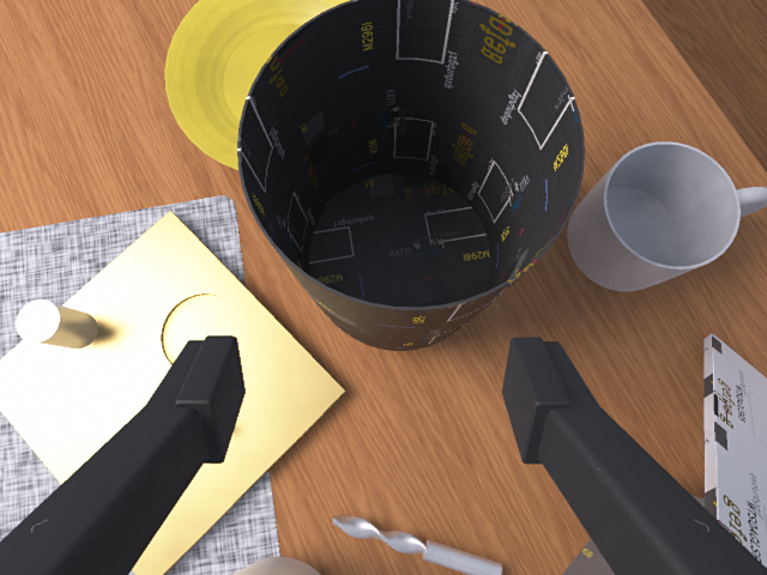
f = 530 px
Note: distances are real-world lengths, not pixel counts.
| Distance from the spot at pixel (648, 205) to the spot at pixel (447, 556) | 0.262 metres |
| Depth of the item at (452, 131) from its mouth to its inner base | 0.163 metres |
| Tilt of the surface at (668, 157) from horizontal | 90° |
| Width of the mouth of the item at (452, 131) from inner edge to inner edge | 0.125 metres |
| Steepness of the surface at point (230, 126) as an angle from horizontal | 26° |
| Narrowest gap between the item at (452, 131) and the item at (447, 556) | 0.103 metres |
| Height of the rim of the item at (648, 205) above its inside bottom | 0.060 metres |
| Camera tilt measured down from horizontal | 78° |
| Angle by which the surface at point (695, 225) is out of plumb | 1° |
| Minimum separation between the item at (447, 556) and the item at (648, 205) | 0.186 metres |
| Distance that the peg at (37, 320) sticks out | 0.041 metres |
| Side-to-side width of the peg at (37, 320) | 0.024 metres |
